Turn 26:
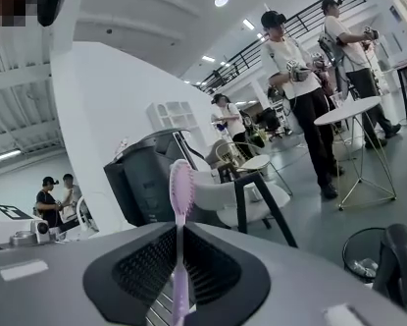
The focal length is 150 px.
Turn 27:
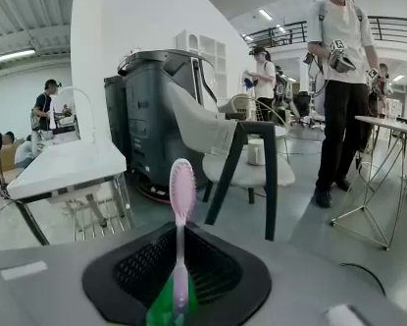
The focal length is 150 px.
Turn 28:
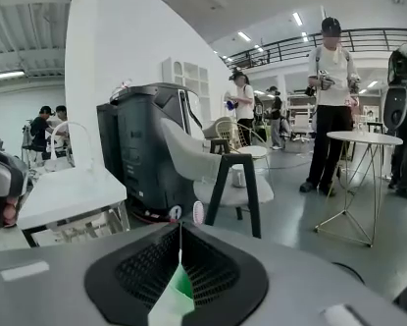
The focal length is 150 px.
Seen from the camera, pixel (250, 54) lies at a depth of 4.81 meters.
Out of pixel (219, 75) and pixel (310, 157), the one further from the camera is pixel (219, 75).
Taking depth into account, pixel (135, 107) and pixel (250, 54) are 5.88 meters apart.
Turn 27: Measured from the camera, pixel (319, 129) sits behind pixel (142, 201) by 2.53 meters.
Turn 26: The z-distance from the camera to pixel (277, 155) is 2.91 meters.
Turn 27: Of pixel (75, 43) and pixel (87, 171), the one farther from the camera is pixel (75, 43).
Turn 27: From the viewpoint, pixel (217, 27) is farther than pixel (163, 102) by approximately 1.51 meters.
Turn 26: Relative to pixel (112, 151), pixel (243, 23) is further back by 2.63 meters.
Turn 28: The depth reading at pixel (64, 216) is 0.40 meters.
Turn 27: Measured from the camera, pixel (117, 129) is 1.27 meters away.
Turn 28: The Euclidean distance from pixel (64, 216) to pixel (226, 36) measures 7.72 meters.
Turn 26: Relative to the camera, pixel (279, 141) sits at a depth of 4.02 meters.
